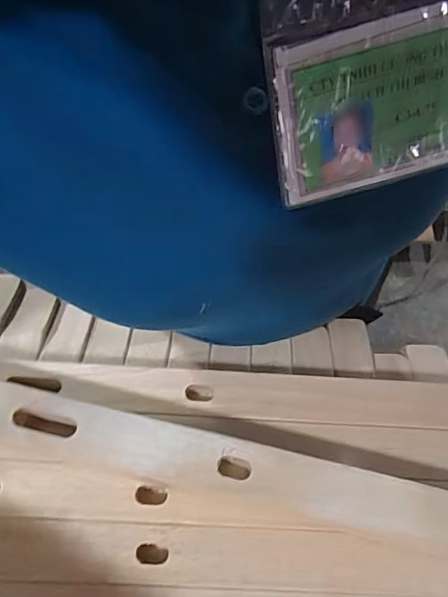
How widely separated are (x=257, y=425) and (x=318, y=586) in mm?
103

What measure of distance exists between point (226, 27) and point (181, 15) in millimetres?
16

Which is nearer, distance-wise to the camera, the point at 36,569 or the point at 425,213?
the point at 425,213

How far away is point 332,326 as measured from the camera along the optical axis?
421 millimetres

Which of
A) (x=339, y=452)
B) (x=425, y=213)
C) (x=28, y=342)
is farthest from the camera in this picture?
(x=28, y=342)

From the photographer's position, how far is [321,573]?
0.948ft

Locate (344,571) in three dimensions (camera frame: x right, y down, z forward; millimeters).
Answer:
(74, 168, 288)

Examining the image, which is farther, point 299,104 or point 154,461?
point 154,461

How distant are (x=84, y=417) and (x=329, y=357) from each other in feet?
0.668

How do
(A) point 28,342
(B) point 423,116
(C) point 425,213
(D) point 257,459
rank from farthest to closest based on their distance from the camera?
(A) point 28,342 → (D) point 257,459 → (C) point 425,213 → (B) point 423,116

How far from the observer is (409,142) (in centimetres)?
21.1

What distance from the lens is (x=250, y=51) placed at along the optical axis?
17.9 centimetres

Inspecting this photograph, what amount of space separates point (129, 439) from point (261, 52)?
0.709 ft

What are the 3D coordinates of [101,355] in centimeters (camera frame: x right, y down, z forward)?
(-9.9, 4.6, 39.6)

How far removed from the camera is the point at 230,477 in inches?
10.87

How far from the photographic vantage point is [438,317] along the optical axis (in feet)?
4.843

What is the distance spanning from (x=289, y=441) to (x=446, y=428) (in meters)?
0.113

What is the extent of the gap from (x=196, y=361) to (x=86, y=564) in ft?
0.529

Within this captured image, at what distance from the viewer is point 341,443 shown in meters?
0.325

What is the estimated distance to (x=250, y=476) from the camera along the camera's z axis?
0.908 feet

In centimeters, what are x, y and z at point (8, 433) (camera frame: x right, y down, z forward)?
(-12.5, 7.9, 28.6)

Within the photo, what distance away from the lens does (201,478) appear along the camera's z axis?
0.277m

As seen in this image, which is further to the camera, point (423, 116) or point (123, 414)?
point (123, 414)
